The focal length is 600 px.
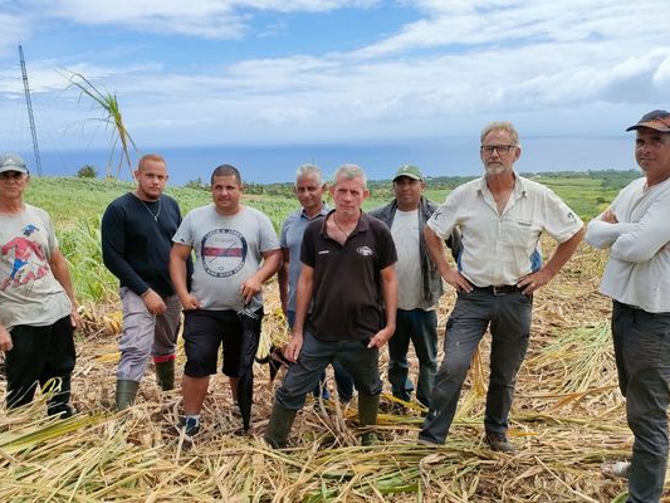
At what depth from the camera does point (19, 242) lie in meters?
3.18

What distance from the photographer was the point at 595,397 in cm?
419

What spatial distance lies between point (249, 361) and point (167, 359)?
0.91m

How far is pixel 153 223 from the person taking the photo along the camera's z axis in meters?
3.67

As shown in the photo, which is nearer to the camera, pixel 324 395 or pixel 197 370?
pixel 197 370

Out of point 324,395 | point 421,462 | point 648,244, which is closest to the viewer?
point 648,244

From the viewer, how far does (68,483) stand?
106 inches

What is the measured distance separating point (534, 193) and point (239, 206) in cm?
163

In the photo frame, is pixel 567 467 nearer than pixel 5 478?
No

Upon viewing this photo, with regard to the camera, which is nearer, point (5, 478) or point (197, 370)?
point (5, 478)

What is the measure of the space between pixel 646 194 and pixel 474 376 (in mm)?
1974

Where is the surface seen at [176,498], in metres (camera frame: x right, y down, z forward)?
(-0.71, 1.11, 2.72)

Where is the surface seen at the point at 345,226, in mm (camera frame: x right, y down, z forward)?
(53, -128, 3172)

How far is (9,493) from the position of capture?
251 cm

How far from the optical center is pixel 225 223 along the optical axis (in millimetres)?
3442

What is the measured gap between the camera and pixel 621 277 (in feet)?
8.74

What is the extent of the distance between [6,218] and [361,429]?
2.24 m

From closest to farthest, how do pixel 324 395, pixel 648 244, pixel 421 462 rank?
pixel 648 244
pixel 421 462
pixel 324 395

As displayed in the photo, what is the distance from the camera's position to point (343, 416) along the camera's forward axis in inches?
145

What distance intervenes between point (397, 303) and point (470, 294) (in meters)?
0.57

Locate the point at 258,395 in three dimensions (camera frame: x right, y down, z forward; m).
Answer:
(-0.53, 0.99, 4.15)

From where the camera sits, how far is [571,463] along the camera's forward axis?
10.4ft

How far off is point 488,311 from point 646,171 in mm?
1016
